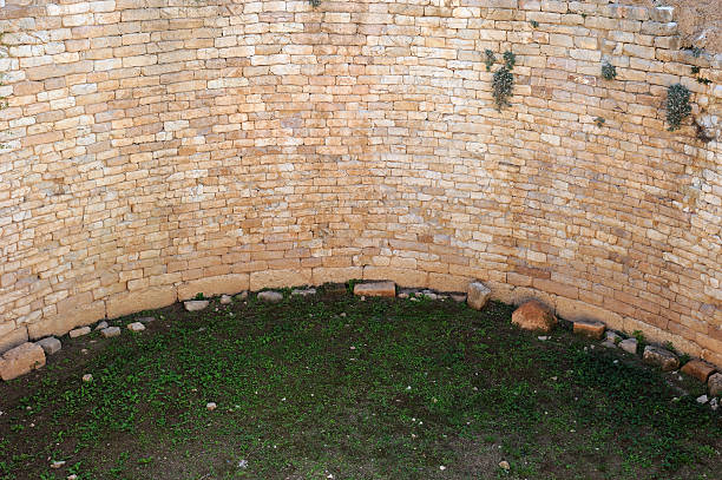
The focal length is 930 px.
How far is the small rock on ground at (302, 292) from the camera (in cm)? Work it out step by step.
Edge pixels: (291, 293), (316, 291)
Actual span ≈ 37.6 cm
Span in pixels = √((316 − 291)² + (293 − 291)²) = 25 px
Depth = focal length × actual span / span in pixels = 930 × 37.6 / 25 = 1398.7 cm
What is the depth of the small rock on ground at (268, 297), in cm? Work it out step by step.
Edge pixels: (257, 294), (283, 297)
Actual span ≈ 37.9 cm
Span in pixels = √((283 − 257)² + (297 − 294)²) = 26 px
Depth = focal length × actual span / span in pixels = 930 × 37.9 / 26 = 1355.7 cm
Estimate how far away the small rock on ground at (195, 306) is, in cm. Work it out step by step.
Edge pixels: (183, 306), (209, 304)
Actual span ≈ 36.6 cm
Span in pixels = √((209 − 183)² + (306 − 304)²) = 26 px
Depth = focal length × actual span / span in pixels = 930 × 36.6 / 26 = 1309.2 cm
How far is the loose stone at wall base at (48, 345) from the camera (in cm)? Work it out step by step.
Edge pixels: (42, 348), (59, 339)
Actual span ≈ 25.5 cm
Span in pixels = √((59 − 42)² + (348 − 339)²) = 19 px
Depth = focal length × actual span / span in pixels = 930 × 25.5 / 19 = 1248.2 cm
